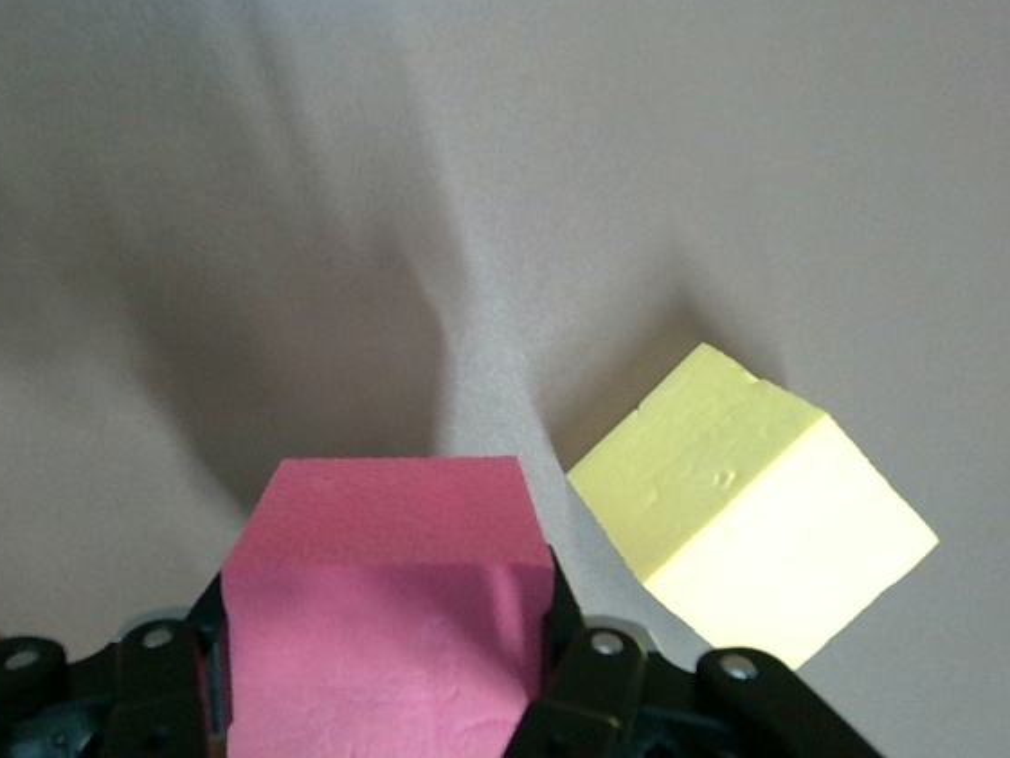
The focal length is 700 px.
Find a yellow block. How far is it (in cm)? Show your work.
Location: (755, 526)
Opposite edges: (657, 598), (838, 426)
Span in the image = √((838 − 657)² + (598 − 426)²) = 250 px
Actual span ≈ 6.2 cm
Distance = focal length × actual span / span in the image = 700 × 6.2 / 250 = 17.4 cm
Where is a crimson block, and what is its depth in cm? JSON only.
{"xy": [384, 614], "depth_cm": 12.5}
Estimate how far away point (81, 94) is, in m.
0.174
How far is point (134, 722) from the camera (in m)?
0.086
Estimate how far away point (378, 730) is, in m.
0.127
